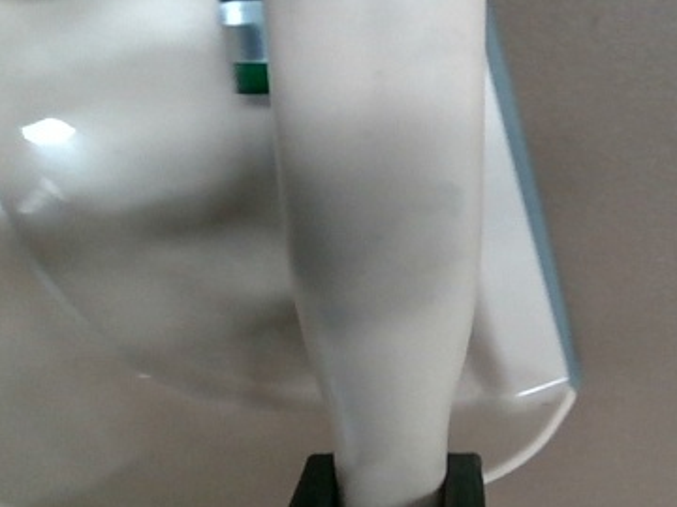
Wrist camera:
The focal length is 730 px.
Q1. Taking depth into account, what's the distance between the spot at 418,53 and the spot at 104,494 in inches?
A1. 6.3 inches

Q2. Report the point-to-point distance between the spot at 313,72 and the spot at 583,342. In inches, please.
A2. 4.6 inches

Q3. Along the viewing direction, how far away is the spot at 104,494 in inches?
A3. 8.6 inches

Q4. What's the distance to the spot at 15,17 from the camera position in inches?
A4. 8.1 inches

Q5. The spot at 418,53 — depth in inches?
A5. 4.9 inches

Q6. If I'm looking through this camera, how far away is the spot at 367,70 in inches?
A6. 4.9 inches

